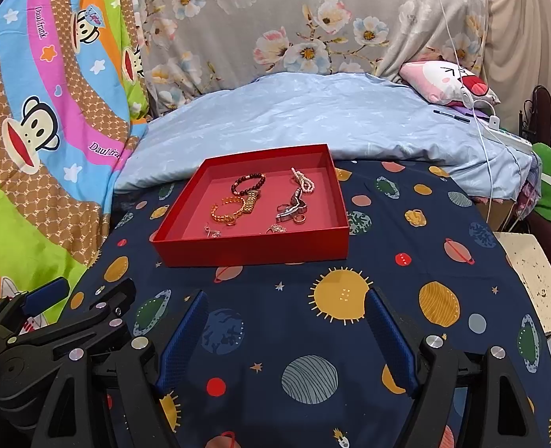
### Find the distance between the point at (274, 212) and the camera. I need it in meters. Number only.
0.377

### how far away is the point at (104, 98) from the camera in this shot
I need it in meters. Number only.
0.621

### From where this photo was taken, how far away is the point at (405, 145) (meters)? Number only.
0.441

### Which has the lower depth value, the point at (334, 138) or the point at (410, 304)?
point at (410, 304)

